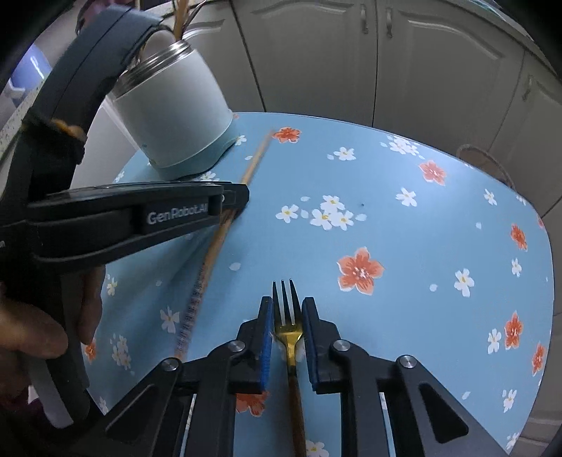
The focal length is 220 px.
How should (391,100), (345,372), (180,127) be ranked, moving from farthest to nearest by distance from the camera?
1. (391,100)
2. (180,127)
3. (345,372)

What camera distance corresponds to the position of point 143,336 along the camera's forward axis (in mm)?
140

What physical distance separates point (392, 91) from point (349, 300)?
0.725 m

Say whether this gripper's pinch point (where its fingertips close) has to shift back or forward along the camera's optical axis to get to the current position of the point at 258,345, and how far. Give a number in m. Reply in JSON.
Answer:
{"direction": "back", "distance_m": 0.049}

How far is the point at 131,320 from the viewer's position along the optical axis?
148mm

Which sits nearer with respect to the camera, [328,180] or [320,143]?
[328,180]

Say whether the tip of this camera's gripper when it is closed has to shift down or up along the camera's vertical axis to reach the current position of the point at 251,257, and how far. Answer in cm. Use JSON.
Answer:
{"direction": "up", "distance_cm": 3.1}

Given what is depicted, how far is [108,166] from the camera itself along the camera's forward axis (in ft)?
1.121

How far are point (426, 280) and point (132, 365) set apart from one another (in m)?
0.237

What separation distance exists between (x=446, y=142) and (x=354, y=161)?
712 millimetres

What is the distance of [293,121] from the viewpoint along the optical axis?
0.685ft

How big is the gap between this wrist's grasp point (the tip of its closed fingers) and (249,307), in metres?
0.024

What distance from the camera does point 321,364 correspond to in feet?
0.235

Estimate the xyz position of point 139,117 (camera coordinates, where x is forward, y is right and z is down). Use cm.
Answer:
(12.6, -12.0, -11.1)

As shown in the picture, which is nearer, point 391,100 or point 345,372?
point 345,372

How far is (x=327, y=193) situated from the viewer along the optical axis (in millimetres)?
162

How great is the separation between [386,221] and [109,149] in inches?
21.06

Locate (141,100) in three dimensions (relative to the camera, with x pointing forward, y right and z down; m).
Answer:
(0.113, -0.112, -0.118)

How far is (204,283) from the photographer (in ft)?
0.489

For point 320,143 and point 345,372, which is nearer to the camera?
point 345,372

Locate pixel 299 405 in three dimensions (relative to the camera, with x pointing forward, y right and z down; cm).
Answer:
(10.5, 1.0, 9.3)

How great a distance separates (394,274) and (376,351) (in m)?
0.051

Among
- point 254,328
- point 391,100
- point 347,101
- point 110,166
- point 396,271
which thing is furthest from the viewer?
point 347,101

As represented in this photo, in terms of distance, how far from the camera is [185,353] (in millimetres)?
130

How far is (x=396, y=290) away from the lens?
0.124 meters

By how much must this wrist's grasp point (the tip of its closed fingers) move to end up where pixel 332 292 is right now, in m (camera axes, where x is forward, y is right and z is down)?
(0.002, 0.030, -0.010)
